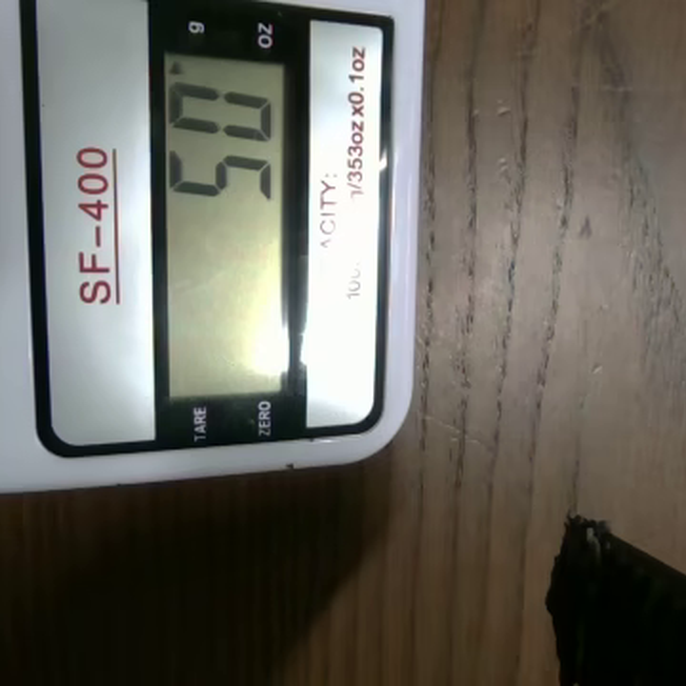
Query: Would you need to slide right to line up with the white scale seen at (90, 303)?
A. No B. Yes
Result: A.
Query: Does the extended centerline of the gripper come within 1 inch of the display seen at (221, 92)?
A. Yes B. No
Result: B.
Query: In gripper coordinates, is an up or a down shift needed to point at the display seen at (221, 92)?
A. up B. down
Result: A.
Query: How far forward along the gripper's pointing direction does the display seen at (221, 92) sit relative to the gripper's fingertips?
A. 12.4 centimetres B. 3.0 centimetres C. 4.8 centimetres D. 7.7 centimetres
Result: B.
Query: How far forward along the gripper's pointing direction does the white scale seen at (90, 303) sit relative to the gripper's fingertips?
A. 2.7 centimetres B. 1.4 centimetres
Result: B.
